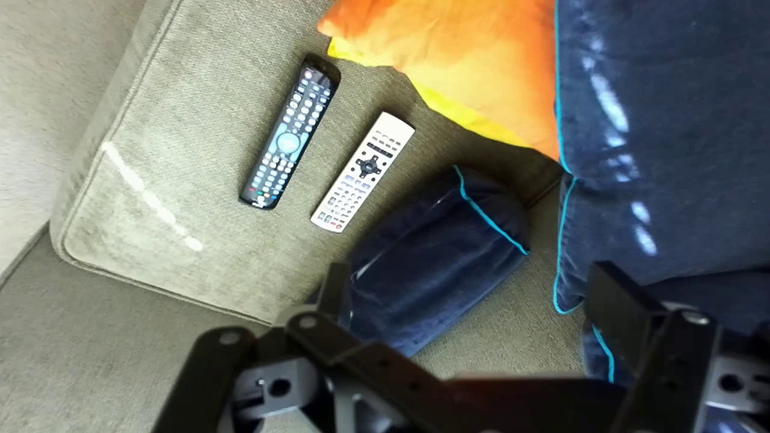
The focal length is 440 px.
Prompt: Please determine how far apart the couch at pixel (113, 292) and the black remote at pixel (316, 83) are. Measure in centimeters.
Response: 42.1 centimeters

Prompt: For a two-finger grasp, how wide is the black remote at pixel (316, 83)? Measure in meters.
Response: 0.046 meters

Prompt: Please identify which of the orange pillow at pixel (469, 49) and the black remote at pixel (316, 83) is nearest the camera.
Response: The orange pillow

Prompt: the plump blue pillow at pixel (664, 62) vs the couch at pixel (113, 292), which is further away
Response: The couch

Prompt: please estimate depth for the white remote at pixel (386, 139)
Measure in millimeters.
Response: 568 millimeters

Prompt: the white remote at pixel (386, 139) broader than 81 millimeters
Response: No

